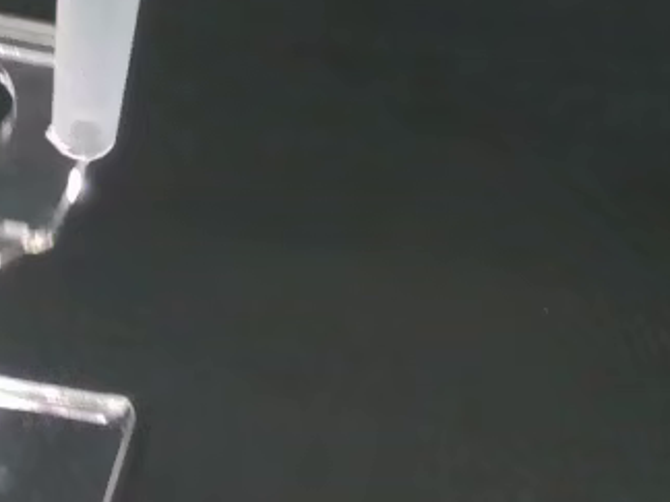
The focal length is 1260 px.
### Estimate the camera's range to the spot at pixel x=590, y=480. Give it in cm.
46.3

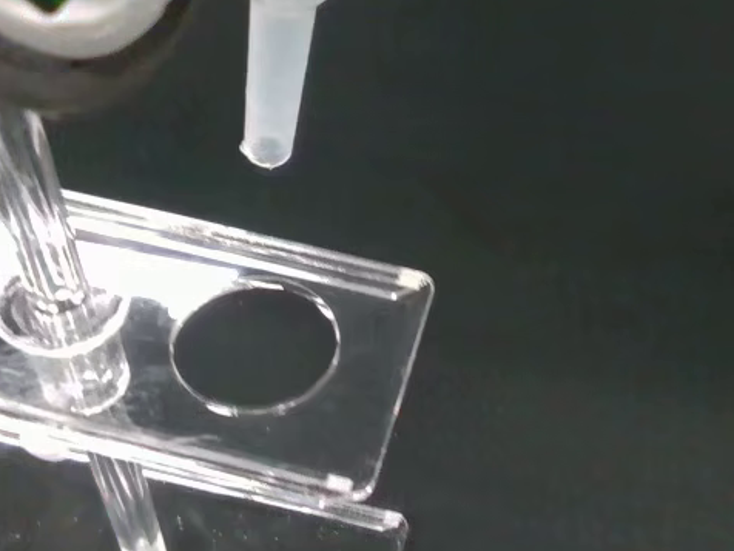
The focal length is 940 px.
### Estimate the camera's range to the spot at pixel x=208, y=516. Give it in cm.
42.0

